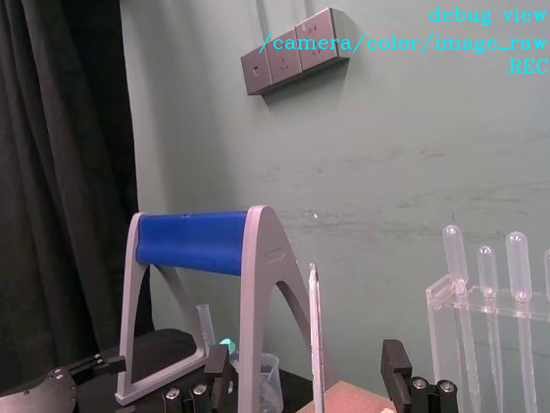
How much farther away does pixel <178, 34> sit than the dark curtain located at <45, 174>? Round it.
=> Roughly 15cm
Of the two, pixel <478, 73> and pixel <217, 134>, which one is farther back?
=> Pixel <217, 134>
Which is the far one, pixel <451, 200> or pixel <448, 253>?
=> Pixel <451, 200>
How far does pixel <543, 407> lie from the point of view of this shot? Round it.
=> Roughly 55cm
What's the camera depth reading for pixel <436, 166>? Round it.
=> Roughly 63cm
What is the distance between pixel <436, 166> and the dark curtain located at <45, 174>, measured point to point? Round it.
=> Roughly 89cm
